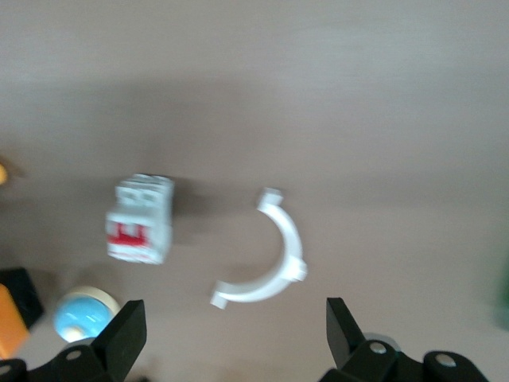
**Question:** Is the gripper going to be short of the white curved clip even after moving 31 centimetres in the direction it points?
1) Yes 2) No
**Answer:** 2) No

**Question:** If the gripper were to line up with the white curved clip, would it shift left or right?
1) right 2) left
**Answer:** 1) right

